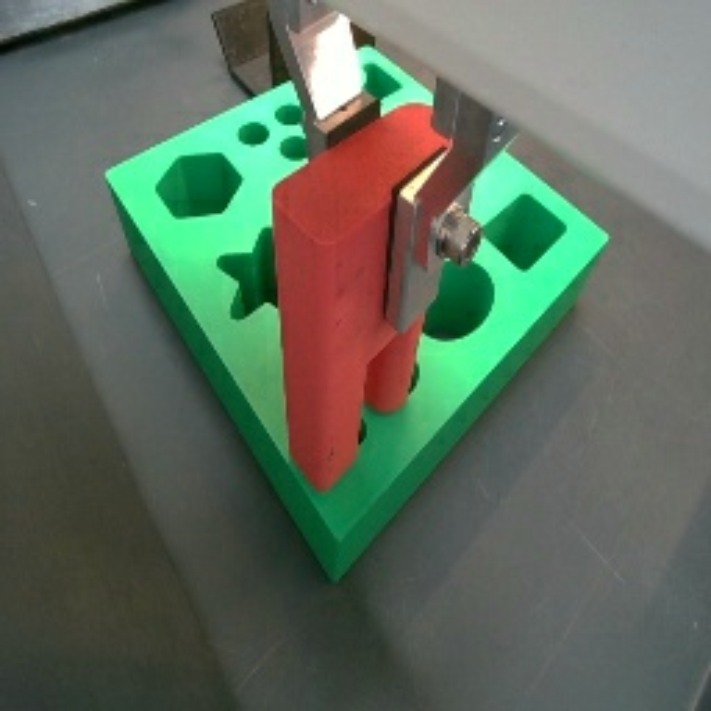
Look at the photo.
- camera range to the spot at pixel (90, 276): 11.7 in
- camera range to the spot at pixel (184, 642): 7.4 in
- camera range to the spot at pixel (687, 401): 11.1 in
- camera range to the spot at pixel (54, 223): 12.5 in
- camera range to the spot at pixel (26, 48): 16.8 in
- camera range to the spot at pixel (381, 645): 8.1 in
